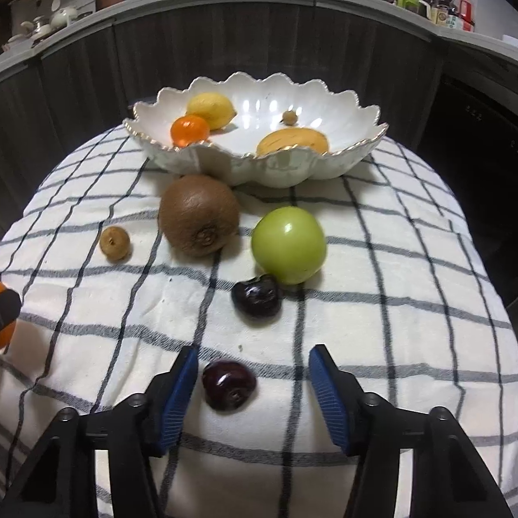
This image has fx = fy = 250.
1. In a 1x2 grid whose cells are indexed by decreasing x, which cell contains the white scalloped bowl seen at (350, 127), column 0 or column 1?
Column 0.
2. After exchanging the two side halves of this picture, would the right half contain the part of the checked cloth seen at (403, 304)?
No.
